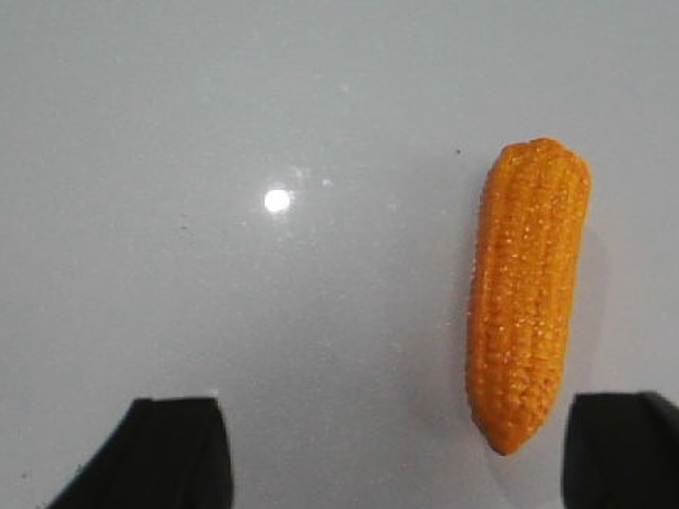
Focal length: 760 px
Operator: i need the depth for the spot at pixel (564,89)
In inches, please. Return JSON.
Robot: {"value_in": 15.4}
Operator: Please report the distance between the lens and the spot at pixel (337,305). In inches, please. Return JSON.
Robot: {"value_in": 13.8}
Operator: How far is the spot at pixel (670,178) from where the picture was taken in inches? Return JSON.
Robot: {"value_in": 14.2}
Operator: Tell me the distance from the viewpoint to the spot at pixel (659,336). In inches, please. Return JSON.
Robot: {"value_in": 12.9}
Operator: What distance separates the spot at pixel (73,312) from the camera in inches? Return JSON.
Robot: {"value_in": 14.3}
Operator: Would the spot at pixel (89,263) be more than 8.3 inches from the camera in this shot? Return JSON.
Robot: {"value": true}
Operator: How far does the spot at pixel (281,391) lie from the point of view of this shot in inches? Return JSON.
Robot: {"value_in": 13.2}
